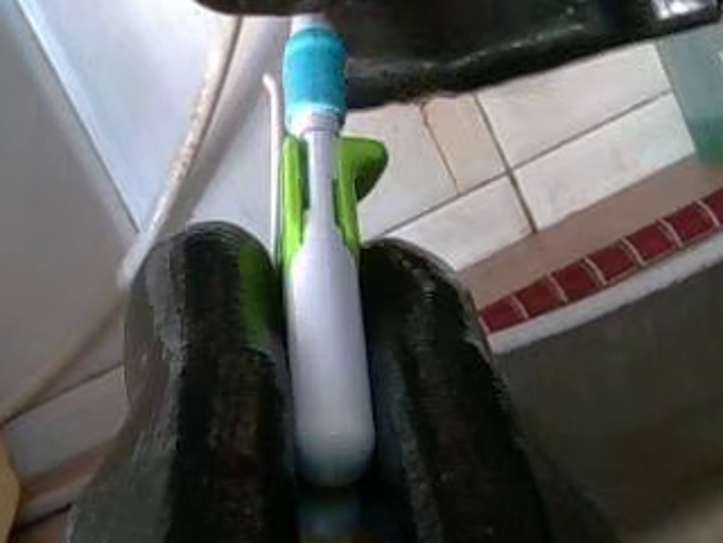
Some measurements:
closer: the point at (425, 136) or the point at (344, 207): point at (344, 207)
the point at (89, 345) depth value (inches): 19.0
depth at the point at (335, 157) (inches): 3.9
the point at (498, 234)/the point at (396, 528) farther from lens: point at (498, 234)
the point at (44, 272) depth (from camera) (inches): 18.6
